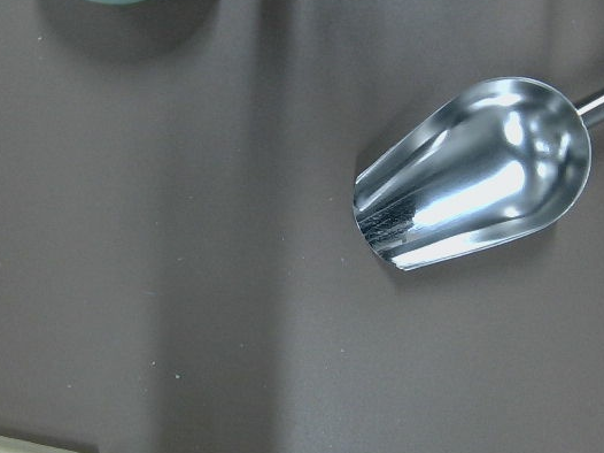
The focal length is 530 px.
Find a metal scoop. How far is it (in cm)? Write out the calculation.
Position in the image: (494, 166)
Endpoints: (494, 79), (543, 226)
Size in the image = √((543 − 494)² + (226 − 79)²) = 155 px
Physical size ≈ 9.4 cm
Depth = focal length × physical size ÷ size in the image = 530 × 9.4 ÷ 155 = 32.1 cm
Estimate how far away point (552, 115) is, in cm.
31.6
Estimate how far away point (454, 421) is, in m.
0.360
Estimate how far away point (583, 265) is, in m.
0.354
